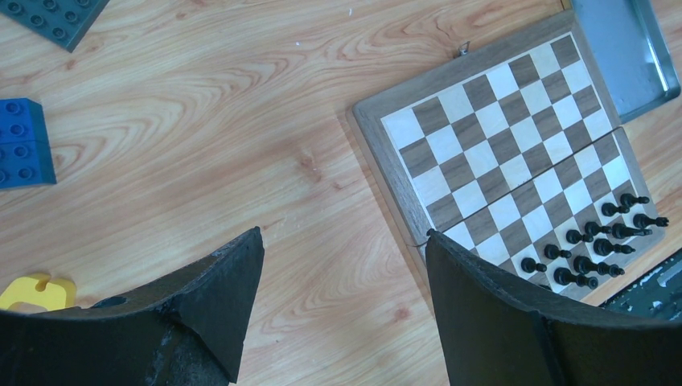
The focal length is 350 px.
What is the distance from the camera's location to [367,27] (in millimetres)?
346

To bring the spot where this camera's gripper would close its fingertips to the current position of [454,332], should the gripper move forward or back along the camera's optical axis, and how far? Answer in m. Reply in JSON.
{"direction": "back", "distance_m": 0.039}

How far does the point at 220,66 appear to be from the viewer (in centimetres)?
30.8

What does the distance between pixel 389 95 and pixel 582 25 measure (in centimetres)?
28.3

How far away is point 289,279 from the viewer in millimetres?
318

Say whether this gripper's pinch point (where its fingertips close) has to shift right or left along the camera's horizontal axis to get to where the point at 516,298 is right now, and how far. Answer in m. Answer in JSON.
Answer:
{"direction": "right", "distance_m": 0.040}

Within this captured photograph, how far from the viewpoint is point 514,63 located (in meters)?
0.360

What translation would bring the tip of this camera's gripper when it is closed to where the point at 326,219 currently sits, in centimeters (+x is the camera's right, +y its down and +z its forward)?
(-1.9, 0.5, 17.9)

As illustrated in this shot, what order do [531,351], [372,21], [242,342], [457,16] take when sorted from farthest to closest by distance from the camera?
[457,16] > [372,21] > [242,342] > [531,351]

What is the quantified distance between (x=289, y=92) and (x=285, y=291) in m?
0.183

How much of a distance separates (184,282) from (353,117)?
0.832 ft

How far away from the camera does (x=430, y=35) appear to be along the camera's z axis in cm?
36.3

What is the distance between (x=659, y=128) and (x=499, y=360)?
533 mm

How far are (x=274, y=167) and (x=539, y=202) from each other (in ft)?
0.891

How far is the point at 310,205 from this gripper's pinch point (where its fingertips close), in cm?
17.9

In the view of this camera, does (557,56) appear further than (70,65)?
Yes

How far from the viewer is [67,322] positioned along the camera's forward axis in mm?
44

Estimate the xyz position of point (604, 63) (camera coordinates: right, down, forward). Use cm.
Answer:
(31.3, -16.1, 41.9)

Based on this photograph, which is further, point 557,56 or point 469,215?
point 557,56

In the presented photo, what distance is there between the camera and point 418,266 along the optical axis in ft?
1.133

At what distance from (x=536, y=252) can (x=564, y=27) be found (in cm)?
24.8

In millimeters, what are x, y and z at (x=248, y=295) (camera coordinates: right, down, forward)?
(-36, 37, 128)

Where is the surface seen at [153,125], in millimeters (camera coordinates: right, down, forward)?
(-165, -60, 293)

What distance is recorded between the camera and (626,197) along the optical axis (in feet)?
1.267

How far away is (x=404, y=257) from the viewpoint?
1.139ft

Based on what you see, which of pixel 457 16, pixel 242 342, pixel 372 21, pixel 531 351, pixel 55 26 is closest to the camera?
pixel 531 351

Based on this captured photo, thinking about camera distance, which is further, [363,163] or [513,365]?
[363,163]
